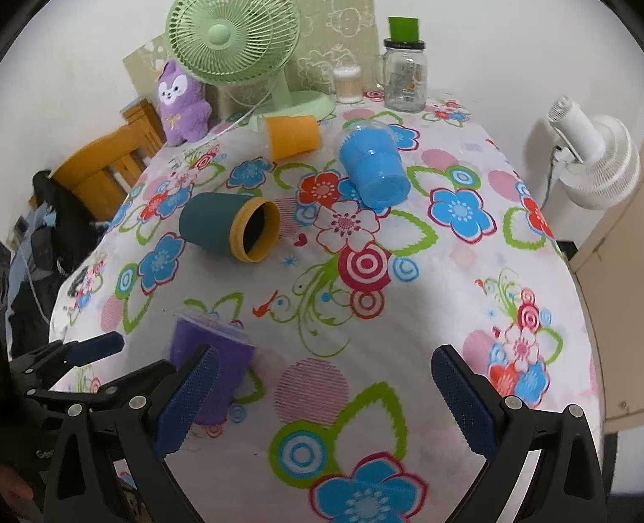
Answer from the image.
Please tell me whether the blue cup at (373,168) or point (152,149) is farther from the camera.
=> Point (152,149).
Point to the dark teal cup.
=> (228,226)
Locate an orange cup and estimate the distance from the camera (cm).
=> (291,134), 32.1 centimetres
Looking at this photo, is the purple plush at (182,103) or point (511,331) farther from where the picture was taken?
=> The purple plush at (182,103).
